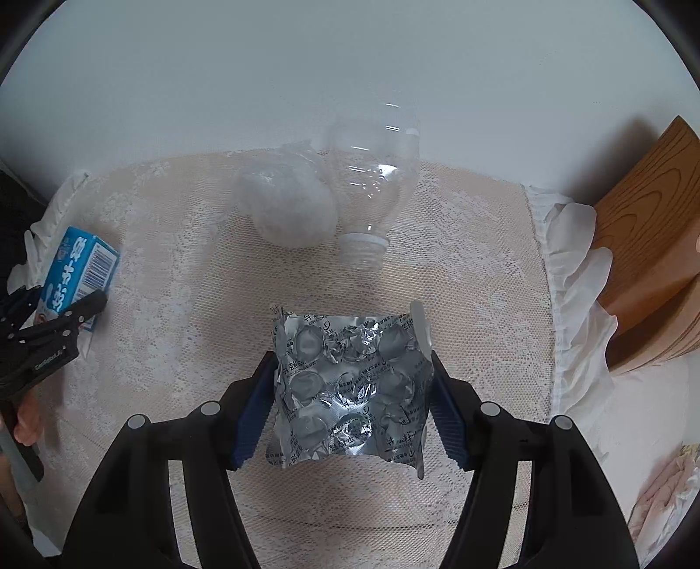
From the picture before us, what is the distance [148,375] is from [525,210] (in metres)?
0.319

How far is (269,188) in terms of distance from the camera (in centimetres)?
10.3

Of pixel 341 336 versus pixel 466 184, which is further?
pixel 466 184

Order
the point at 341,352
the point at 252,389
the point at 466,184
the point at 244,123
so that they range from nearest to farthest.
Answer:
1. the point at 252,389
2. the point at 341,352
3. the point at 244,123
4. the point at 466,184

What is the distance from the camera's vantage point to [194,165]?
0.652ft

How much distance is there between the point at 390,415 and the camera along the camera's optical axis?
0.310 ft

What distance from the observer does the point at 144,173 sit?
20.0 cm

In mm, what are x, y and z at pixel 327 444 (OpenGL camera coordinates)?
(-9, -64, -97)

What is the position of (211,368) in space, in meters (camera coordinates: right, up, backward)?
(-0.084, -0.049, -0.144)

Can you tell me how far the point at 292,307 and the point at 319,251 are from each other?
4.0cm

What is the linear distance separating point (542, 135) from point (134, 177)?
1.220 feet

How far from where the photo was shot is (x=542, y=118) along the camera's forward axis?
120 mm

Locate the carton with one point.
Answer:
(81, 272)

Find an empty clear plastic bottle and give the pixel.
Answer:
[372, 174]

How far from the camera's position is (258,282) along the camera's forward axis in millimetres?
163

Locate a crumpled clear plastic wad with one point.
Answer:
[288,210]

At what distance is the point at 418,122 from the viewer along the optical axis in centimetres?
15.4

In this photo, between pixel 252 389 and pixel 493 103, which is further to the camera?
pixel 493 103

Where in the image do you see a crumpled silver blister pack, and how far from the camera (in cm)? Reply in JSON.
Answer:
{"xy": [350, 385], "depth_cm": 10.3}

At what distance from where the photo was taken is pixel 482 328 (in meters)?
0.156

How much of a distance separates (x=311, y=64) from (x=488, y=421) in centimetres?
19.3
